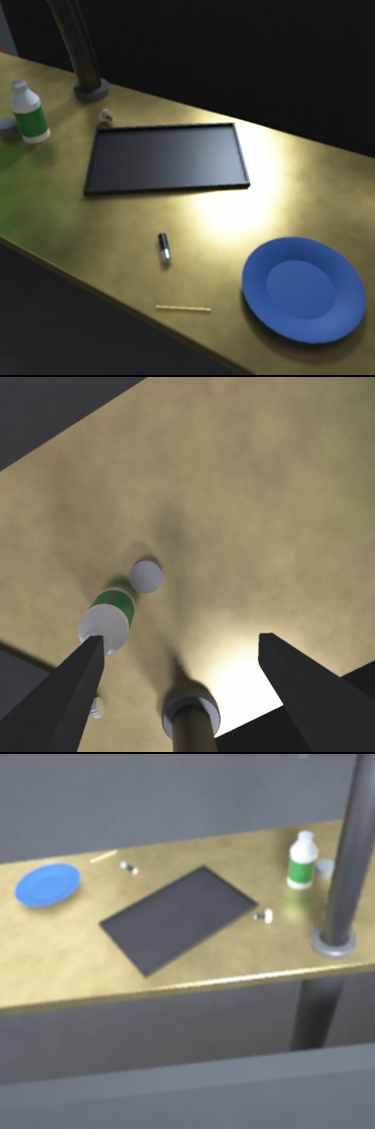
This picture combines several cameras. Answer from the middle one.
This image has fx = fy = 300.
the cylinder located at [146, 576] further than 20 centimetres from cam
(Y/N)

Y

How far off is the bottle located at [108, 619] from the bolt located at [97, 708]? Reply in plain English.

That's roughly 18.7 centimetres.

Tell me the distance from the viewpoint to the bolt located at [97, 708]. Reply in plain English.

About 42.4 centimetres.

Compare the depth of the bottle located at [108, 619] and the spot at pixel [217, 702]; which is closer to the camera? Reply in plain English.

It's the bottle located at [108, 619].

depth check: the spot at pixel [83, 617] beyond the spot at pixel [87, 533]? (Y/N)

N

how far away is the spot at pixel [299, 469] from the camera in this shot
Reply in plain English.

Somewhere near 40.7 centimetres.

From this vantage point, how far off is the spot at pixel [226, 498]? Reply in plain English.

It's 40.7 centimetres away.

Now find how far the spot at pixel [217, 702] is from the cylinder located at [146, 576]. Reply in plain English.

Somewhere around 23.3 centimetres.

